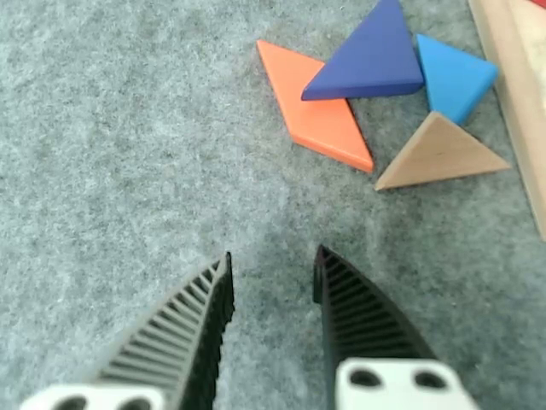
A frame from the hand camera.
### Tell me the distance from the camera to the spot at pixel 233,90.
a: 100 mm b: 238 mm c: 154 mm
c

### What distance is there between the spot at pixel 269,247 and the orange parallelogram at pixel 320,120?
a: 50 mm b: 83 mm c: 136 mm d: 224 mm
a

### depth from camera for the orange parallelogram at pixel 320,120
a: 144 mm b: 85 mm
a

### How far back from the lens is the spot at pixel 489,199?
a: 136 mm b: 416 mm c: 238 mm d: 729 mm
a

